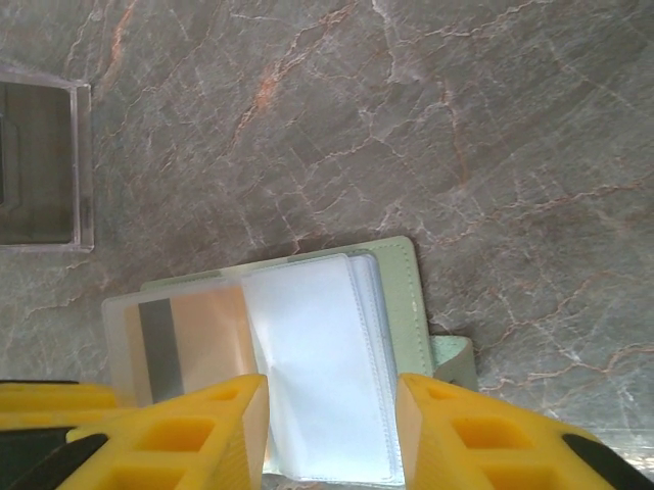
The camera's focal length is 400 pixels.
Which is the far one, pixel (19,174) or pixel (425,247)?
Pixel (19,174).
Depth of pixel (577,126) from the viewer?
0.135 m.
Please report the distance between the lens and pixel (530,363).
0.145 m.
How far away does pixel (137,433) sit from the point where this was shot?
0.064 m.
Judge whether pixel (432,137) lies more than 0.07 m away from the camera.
Yep.
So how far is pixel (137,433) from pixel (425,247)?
0.121 m.
